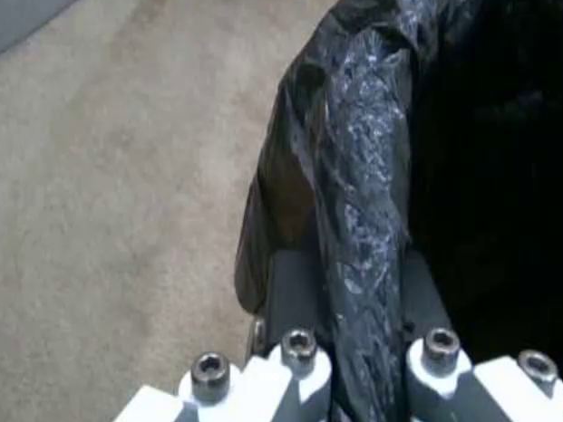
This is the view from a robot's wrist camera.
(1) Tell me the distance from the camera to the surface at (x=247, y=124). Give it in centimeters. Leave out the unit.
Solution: 82.9
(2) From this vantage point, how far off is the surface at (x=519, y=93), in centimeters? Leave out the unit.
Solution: 17.7
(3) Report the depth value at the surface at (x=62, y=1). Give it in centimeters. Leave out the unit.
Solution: 78.5
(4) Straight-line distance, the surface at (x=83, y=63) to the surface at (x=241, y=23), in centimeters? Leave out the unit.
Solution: 39.4
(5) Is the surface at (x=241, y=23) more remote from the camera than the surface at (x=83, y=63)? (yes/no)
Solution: Yes
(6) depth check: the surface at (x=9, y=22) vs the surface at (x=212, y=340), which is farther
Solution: surface at (x=9, y=22)
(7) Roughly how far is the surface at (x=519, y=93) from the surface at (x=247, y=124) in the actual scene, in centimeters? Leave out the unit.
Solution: 67.5
